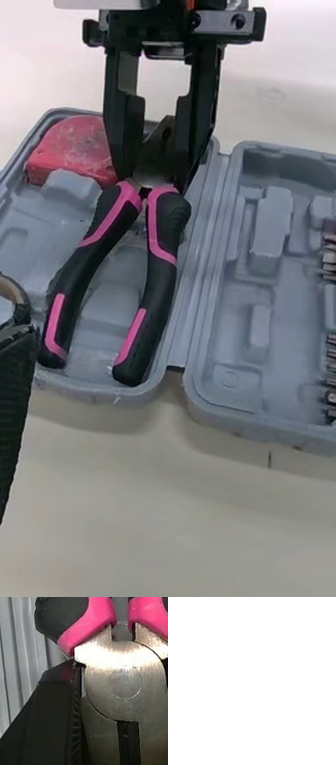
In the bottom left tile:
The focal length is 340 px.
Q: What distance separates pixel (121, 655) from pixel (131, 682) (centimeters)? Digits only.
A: 0.7
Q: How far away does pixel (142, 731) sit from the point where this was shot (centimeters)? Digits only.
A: 8.5
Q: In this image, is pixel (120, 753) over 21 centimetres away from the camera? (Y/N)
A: N
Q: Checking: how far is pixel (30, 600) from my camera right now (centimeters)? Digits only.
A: 11.9
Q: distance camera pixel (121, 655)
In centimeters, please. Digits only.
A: 8.6
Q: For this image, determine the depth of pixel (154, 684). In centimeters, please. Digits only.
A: 8.5
